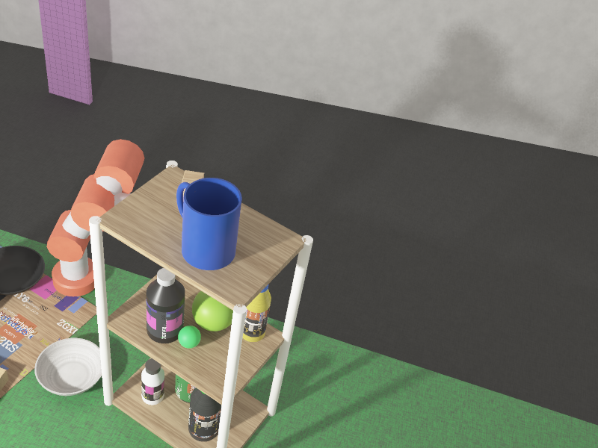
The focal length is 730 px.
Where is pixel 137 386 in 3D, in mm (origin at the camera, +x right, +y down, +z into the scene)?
(-337, 338, 1512)

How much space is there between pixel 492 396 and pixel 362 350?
1.014ft

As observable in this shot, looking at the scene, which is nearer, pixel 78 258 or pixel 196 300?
pixel 196 300

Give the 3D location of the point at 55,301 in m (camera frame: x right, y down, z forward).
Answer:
(-0.553, 0.176, 1.651)

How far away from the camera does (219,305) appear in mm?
1279

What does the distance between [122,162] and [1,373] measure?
0.495 metres

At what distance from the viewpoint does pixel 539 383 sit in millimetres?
2741

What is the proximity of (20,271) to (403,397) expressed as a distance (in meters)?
0.924

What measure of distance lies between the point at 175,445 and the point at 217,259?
0.534 metres

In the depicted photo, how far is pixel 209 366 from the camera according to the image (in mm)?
1269

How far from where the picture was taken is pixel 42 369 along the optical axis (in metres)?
1.499

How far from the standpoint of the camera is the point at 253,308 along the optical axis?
1256 mm

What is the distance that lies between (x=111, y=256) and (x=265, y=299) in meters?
1.782

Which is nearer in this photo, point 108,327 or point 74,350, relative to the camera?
point 108,327

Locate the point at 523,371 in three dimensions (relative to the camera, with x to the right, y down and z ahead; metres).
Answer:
(0.857, 0.563, 2.771)

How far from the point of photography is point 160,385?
4.757 feet

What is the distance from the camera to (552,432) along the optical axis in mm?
1587

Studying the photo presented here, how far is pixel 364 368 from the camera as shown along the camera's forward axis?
164.0 centimetres

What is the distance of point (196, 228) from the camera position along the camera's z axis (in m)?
1.035

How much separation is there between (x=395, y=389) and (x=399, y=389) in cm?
1.0

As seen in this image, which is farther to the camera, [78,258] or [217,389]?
[78,258]
